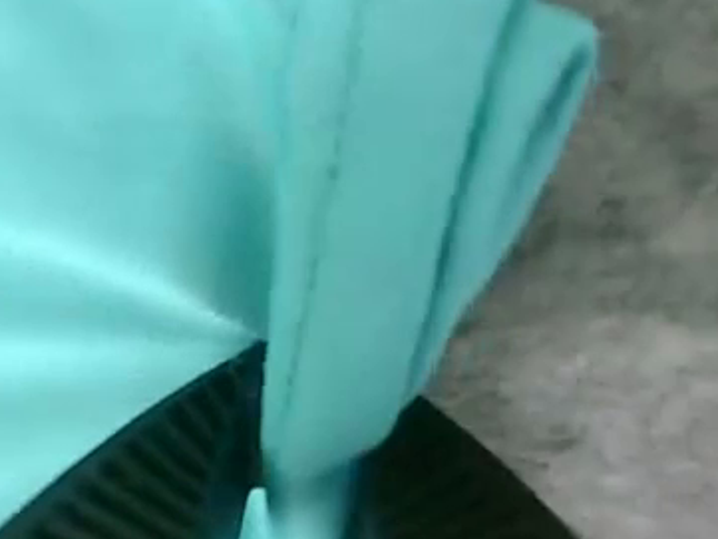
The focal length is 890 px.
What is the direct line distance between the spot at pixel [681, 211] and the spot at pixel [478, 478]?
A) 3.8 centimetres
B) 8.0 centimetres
A
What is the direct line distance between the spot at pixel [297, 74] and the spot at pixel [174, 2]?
1.4 centimetres.
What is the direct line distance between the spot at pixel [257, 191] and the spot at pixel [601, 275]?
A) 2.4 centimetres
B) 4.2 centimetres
B
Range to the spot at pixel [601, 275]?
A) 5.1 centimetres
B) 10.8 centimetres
B
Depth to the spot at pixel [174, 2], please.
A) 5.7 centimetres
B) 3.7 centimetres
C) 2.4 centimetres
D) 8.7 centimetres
D
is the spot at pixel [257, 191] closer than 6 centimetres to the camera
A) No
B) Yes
A
